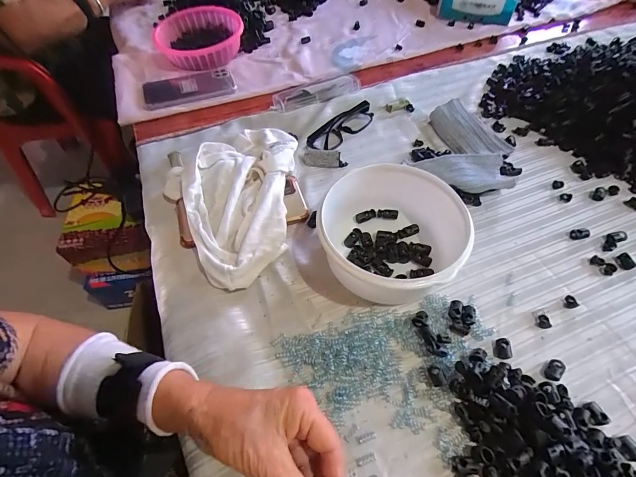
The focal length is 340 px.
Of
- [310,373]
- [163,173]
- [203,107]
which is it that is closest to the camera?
[310,373]

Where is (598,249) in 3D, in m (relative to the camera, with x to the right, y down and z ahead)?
(0.348, 0.013, 0.423)

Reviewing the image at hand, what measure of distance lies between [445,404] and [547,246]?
247mm

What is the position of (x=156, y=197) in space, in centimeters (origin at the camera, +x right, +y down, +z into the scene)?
(-23.0, -5.8, 48.4)

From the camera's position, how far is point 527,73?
621mm

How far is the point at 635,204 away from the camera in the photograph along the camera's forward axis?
460mm

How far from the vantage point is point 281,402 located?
25.3cm

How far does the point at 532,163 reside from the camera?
0.52m

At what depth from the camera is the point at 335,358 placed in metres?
0.35

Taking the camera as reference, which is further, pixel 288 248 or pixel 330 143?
pixel 330 143

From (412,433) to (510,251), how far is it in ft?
0.82

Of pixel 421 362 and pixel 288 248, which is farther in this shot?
pixel 288 248

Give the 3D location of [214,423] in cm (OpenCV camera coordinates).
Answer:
(-7.4, 13.2, 24.2)

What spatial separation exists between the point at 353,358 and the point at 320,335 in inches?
1.66

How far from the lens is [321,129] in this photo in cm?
56.2

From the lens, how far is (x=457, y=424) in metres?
0.32

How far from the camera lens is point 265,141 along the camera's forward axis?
0.52 meters

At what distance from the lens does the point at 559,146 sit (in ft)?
1.76

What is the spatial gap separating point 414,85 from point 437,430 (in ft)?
1.94

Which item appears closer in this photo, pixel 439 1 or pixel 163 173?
pixel 163 173

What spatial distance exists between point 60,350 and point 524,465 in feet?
1.31

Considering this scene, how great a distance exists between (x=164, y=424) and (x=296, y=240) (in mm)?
253

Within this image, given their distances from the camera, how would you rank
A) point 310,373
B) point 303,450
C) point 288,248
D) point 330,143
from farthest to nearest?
point 330,143, point 288,248, point 310,373, point 303,450
